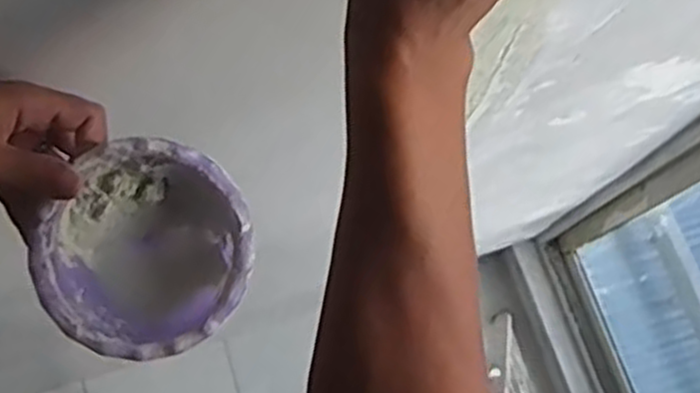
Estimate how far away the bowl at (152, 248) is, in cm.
49.6
